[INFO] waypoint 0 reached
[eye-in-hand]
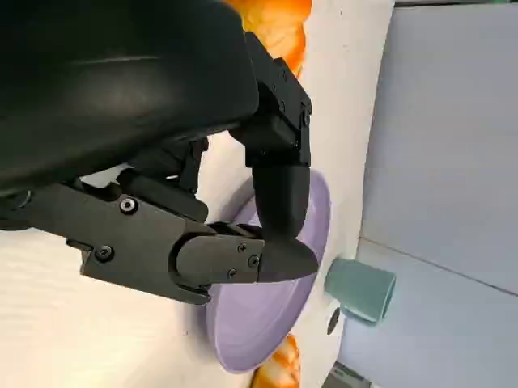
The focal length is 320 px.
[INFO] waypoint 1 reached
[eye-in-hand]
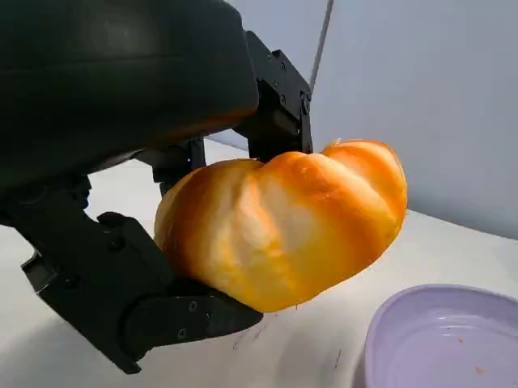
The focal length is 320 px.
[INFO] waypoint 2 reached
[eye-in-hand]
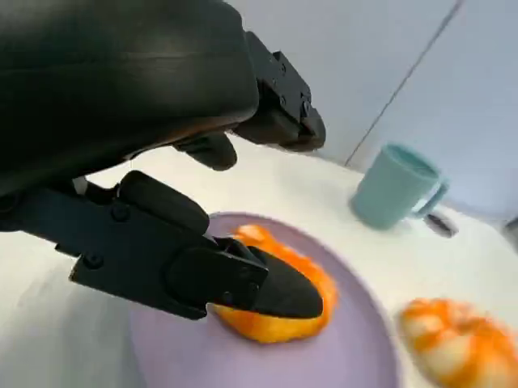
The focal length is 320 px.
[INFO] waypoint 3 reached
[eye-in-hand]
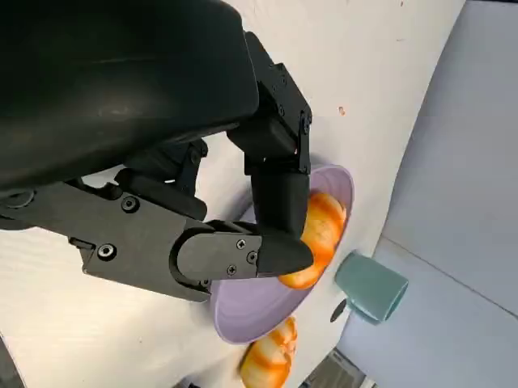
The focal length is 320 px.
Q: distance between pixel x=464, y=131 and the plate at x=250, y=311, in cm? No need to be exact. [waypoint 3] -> around 42 cm
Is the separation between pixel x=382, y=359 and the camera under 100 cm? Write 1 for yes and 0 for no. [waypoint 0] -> 1
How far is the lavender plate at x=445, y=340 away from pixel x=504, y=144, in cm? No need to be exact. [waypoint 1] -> around 32 cm
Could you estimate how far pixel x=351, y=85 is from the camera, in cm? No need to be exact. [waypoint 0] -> around 44 cm
